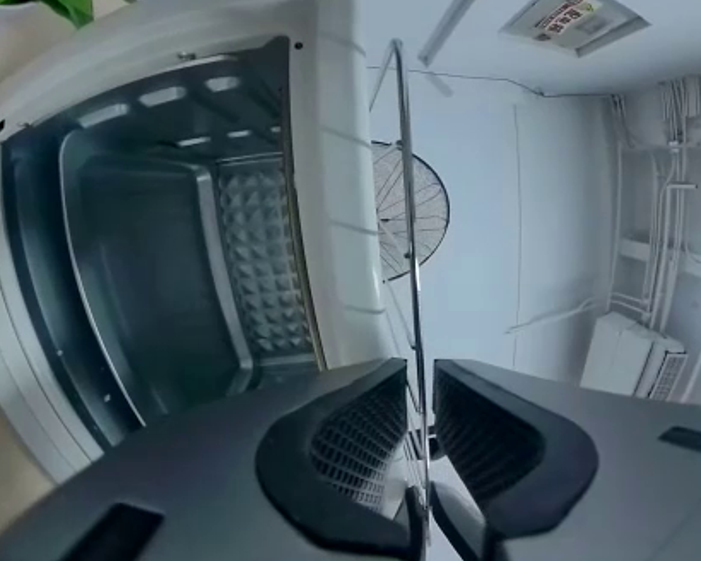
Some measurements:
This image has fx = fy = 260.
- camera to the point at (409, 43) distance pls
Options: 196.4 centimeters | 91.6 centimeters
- 91.6 centimeters
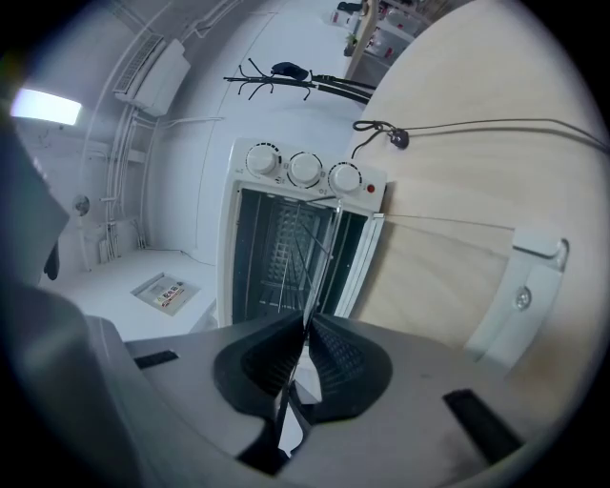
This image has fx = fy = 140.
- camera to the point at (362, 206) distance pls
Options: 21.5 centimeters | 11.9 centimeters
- 21.5 centimeters
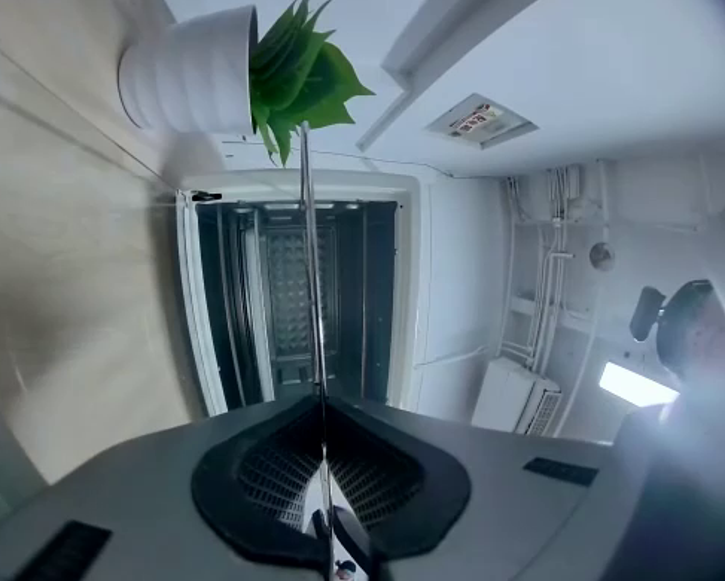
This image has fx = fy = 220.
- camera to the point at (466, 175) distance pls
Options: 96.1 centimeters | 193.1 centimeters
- 193.1 centimeters
